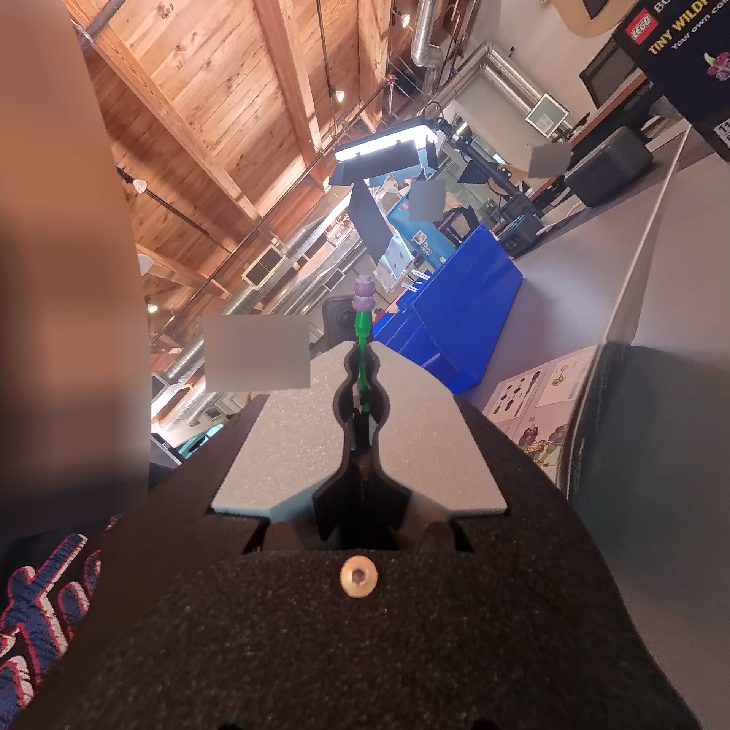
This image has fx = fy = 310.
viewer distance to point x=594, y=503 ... 12.1 cm
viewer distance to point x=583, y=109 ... 415.0 cm
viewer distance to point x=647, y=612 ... 8.6 cm
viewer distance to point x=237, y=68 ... 283.9 cm
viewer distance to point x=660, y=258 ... 21.2 cm
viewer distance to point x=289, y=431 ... 8.3 cm
